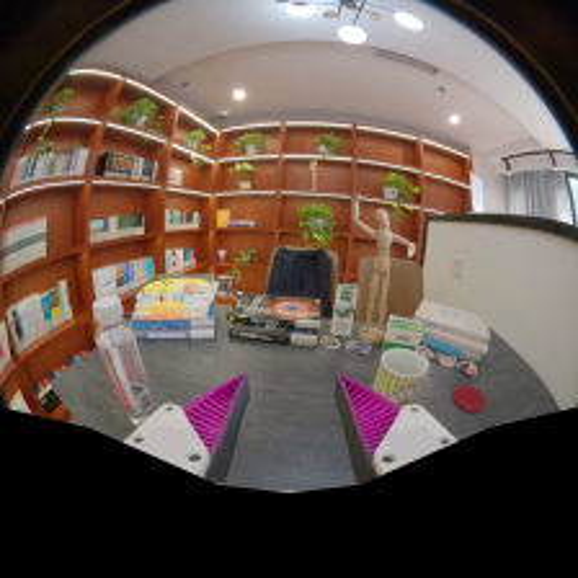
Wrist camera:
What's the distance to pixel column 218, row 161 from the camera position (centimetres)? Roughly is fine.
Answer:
231 cm.
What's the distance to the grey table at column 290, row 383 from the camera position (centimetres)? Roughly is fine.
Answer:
38 cm.
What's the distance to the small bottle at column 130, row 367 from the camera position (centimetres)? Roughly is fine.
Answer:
20 cm.
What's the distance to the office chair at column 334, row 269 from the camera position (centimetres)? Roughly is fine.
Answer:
113 cm.
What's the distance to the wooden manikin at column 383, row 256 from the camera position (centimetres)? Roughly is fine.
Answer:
49 cm.
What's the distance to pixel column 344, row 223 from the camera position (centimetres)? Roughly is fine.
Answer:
241 cm.
